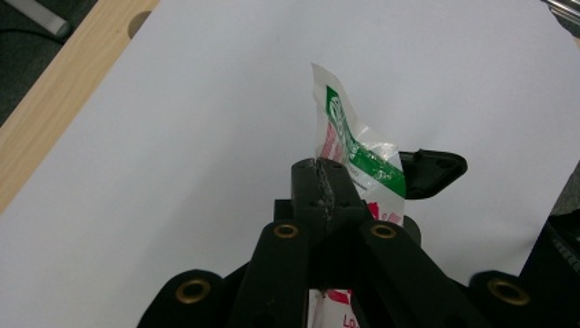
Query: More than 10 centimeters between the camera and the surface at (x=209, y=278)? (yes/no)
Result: No
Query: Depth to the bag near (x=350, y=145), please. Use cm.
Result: About 15 centimeters
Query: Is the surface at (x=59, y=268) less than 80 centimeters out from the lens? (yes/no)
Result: Yes
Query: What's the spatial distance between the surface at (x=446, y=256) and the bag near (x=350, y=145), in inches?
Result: About 9 inches
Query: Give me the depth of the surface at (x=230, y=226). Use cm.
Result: About 33 centimeters
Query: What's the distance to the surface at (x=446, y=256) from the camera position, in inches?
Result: About 12 inches
